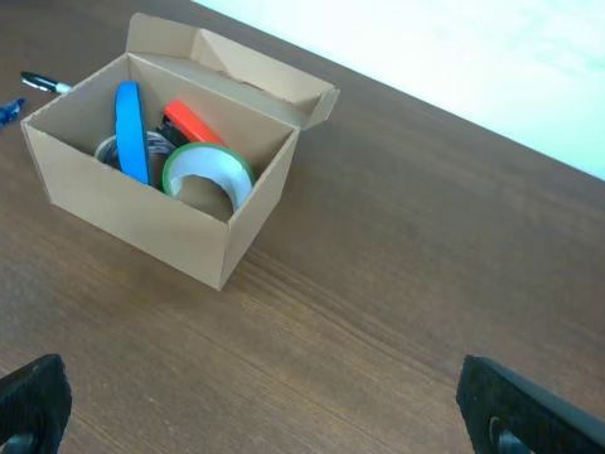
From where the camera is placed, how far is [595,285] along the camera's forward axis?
0.492 metres

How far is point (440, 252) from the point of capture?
0.465 metres

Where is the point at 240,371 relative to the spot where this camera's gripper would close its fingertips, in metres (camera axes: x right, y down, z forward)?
(-0.044, 0.085, 0.240)

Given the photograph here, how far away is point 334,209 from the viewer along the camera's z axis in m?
0.466

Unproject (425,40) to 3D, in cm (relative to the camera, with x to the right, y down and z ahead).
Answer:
(17.2, -26.3, 59.0)

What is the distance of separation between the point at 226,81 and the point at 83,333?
0.304 meters

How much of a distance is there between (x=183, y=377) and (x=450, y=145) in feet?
1.533

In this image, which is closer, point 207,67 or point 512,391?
point 512,391

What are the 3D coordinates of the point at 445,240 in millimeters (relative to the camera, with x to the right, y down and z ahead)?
(161, 15, 478)

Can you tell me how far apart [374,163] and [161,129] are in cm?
26.5

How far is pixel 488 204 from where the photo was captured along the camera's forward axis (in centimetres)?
53.3

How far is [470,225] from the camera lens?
0.503 metres

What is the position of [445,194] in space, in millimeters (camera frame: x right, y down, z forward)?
(176, -40, 525)

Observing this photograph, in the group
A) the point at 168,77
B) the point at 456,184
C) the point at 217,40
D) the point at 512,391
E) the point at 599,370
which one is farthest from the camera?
the point at 456,184

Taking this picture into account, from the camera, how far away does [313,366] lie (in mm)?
353

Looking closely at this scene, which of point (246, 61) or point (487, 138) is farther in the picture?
point (487, 138)

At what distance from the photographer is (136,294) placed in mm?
351

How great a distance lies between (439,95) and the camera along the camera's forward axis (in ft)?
2.079

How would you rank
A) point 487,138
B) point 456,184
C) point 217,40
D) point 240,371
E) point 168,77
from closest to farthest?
point 240,371
point 168,77
point 217,40
point 456,184
point 487,138

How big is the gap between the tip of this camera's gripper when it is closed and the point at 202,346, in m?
0.264

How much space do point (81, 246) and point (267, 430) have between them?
0.762ft

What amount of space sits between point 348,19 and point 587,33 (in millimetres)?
298

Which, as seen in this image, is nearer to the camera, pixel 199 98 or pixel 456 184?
pixel 199 98

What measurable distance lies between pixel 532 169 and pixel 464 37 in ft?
0.678

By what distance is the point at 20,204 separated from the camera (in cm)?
37.4

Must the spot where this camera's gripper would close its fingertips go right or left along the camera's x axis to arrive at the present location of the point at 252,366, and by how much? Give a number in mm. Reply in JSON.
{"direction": "left", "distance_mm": 34}

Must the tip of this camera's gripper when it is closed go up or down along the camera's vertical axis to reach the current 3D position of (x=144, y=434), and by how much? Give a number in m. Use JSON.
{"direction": "down", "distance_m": 0.118}
